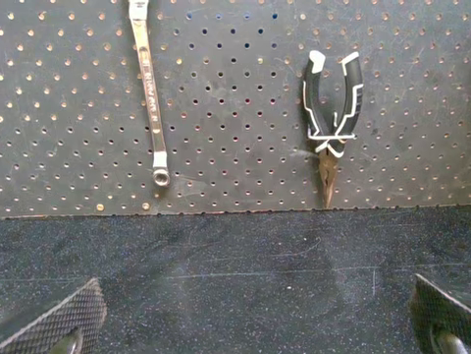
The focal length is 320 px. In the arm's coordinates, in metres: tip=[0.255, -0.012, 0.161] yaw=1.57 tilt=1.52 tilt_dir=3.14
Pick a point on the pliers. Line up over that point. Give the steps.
Pliers: at (330, 132)
Going straight down, the gripper lands: below the picture
Gap right in the picture ≈ 0.072 m
Gap up in the picture ≈ 0.252 m
Picture right, in the arm's axes = (cos(yaw), sin(yaw)) = (cos(1.57), sin(1.57)) = (0.001, 1.000)
Picture up, in the arm's axes = (-sin(yaw), cos(yaw)) = (-1.000, 0.001)
Move = gap right × picture right + gap up × picture up = 0.072 × (0.001, 1.000) + 0.252 × (-1.000, 0.001) = (-0.252, 0.072) m
Goal = tip + move = (0.255, -0.012) + (-0.252, 0.072) = (0.003, 0.060) m
Distance to move = √((-0.252)² + 0.072²) = 0.262 m
Lined up to begin with (within 0.02 m)? 0.262 ≥ 0.02, so no
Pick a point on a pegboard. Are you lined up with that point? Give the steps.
Pegboard: at (463, 128)
Going straight down, the gripper lands: below the picture
Gap right in the picture ≈ 0.220 m
Gap up in the picture ≈ 0.273 m
Picture right, in the arm's axes = (cos(yaw), sin(yaw)) = (cos(1.57), sin(1.57)) = (0.001, 1.000)
Picture up, in the arm's axes = (-sin(yaw), cos(yaw)) = (-1.000, 0.001)
Move = gap right × picture right + gap up × picture up = 0.220 × (0.001, 1.000) + 0.273 × (-1.000, 0.001) = (-0.273, 0.220) m
Goal = tip + move = (0.255, -0.012) + (-0.273, 0.220) = (-0.018, 0.208) m
Distance to move = √((-0.273)² + 0.220²) = 0.351 m
Lined up (within 0.02 m)? 0.351 ≥ 0.02, so no
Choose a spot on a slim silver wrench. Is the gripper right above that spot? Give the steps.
Slim silver wrench: at (140, 33)
Going straight down, the gripper lands: below the picture
Gap right in the picture ≈ -0.111 m
Gap up in the picture ≈ 0.235 m
Picture right, in the arm's axes = (cos(yaw), sin(yaw)) = (cos(1.57), sin(1.57)) = (0.001, 1.000)
Picture up, in the arm's axes = (-sin(yaw), cos(yaw)) = (-1.000, 0.001)
Move = gap right × picture right + gap up × picture up = -0.111 × (0.001, 1.000) + 0.235 × (-1.000, 0.001) = (-0.235, -0.111) m
Goal = tip + move = (0.255, -0.012) + (-0.235, -0.111) = (0.020, -0.123) m
Distance to move = √((-0.235)² + (-0.111)²) = 0.260 m
Lined up (within 0.02 m)? 0.260 ≥ 0.02, so no
